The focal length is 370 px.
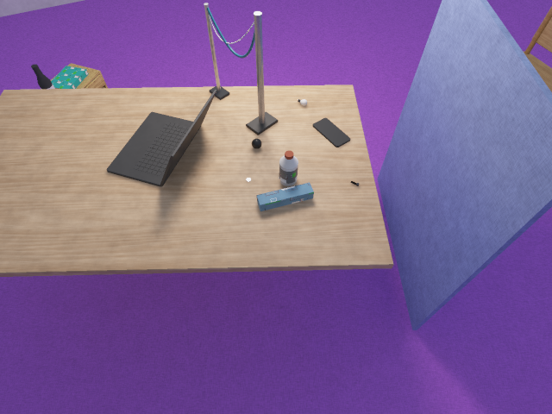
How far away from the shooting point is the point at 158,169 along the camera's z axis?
1.34 m

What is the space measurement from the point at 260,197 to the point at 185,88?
0.72m

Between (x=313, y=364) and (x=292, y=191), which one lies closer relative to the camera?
(x=292, y=191)

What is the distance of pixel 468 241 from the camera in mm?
1208

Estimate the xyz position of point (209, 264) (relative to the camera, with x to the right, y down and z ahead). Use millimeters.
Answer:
(-209, 179, 1140)

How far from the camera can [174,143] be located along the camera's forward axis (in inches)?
55.83

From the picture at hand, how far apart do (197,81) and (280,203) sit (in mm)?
1886

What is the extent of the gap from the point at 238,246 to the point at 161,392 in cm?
85.2

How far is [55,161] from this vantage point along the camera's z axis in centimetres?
138.1

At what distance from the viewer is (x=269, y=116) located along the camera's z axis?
1.50 metres

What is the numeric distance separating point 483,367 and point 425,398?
31.0 centimetres

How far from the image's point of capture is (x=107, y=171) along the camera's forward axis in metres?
1.34

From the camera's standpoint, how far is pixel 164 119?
1497mm

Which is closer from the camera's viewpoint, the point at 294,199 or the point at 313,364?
the point at 294,199

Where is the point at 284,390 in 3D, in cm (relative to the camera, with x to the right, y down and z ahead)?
(3.5, 78.5, 156.5)

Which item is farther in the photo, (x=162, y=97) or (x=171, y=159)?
(x=162, y=97)

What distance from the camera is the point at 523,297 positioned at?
1799 millimetres
